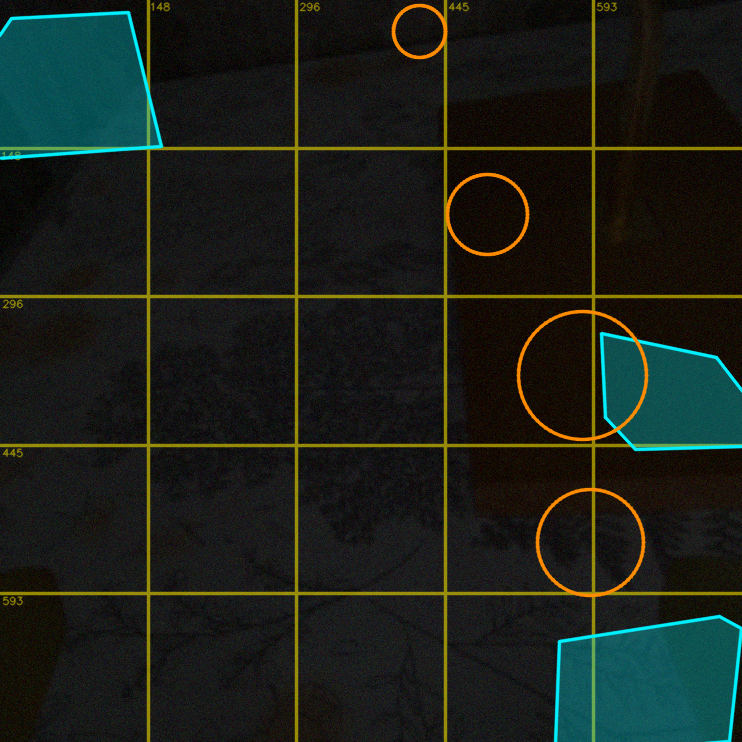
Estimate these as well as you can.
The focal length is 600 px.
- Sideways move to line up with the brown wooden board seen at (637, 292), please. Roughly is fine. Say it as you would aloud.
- right ninety-one millimetres
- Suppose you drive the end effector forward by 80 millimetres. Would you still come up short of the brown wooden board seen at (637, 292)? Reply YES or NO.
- YES
